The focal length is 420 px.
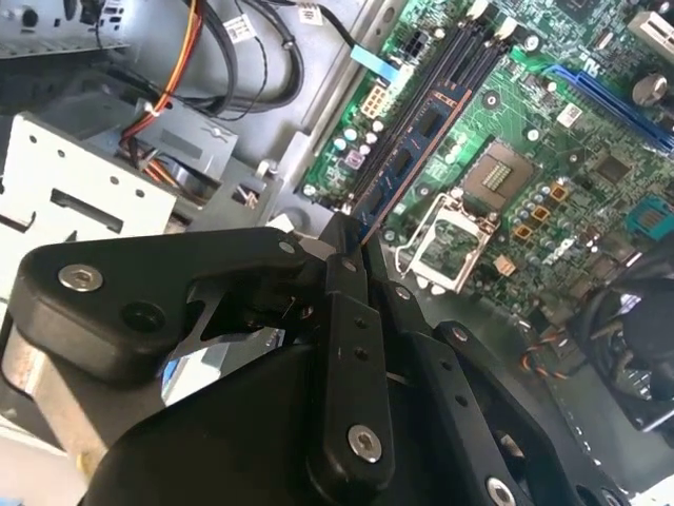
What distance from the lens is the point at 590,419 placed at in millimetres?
275

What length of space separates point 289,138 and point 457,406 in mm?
262

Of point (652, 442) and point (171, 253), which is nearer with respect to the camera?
point (171, 253)

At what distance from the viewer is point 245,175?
0.29m

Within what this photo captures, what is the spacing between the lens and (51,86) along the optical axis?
8.02 inches

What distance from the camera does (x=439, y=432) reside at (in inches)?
2.86

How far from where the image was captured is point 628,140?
28.6 cm

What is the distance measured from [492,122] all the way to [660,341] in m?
0.17

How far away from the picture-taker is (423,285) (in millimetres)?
314

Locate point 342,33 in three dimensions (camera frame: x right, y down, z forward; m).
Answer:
(0.004, -0.133, 0.252)

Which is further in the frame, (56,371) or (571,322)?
(571,322)

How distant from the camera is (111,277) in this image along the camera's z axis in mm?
73

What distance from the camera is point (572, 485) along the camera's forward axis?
0.08 meters

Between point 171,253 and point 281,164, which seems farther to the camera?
point 281,164

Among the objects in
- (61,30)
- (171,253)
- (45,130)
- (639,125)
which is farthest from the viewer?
(639,125)

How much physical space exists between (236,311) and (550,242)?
284mm

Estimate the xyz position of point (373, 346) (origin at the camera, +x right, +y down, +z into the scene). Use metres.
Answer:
(0.008, 0.019, 0.086)

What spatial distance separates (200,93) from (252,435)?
280 millimetres

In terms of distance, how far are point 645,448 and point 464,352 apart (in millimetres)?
211

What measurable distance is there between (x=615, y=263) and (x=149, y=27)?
0.38m

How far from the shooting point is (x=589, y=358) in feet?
0.90

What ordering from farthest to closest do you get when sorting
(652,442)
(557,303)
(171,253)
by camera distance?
(557,303)
(652,442)
(171,253)

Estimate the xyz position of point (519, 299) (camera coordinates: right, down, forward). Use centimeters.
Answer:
(15.7, 4.1, 35.4)
